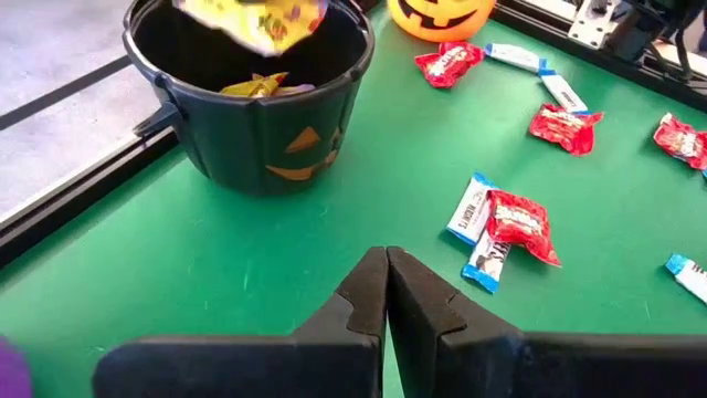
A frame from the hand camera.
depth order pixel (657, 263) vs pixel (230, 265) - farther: pixel (657, 263)
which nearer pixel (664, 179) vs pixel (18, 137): pixel (664, 179)
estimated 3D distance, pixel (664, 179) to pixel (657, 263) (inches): 5.2
